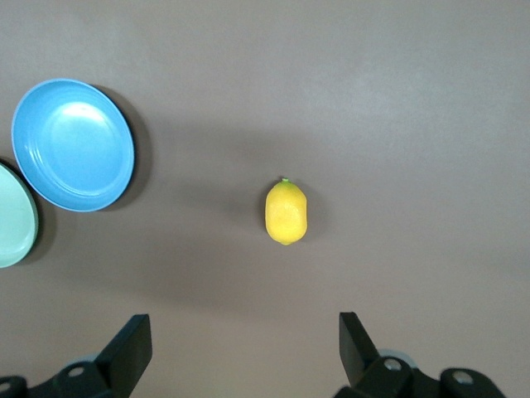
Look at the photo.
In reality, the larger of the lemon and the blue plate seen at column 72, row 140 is the blue plate.
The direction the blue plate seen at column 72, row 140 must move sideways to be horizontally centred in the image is right.
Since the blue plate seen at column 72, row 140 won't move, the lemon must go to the left in the image to meet it.
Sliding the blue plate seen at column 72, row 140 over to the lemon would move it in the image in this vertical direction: down.
